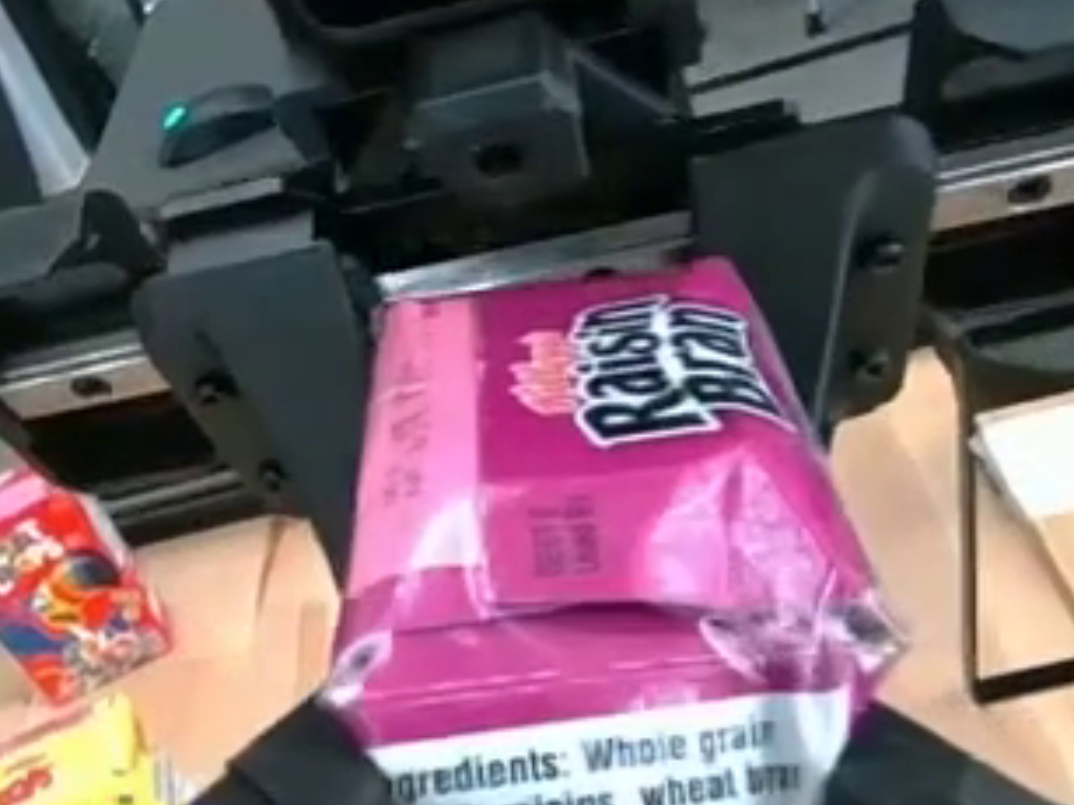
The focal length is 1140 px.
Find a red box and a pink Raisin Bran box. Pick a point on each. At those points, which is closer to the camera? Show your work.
Red box: pixel (22, 540), depth: about 56.2 cm
Pink Raisin Bran box: pixel (624, 642), depth: about 8.1 cm
Compare the depths: 8.1 < 56.2
Closer to the camera: pink Raisin Bran box
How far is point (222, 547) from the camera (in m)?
0.68
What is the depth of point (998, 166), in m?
0.16
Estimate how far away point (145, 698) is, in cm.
60.8
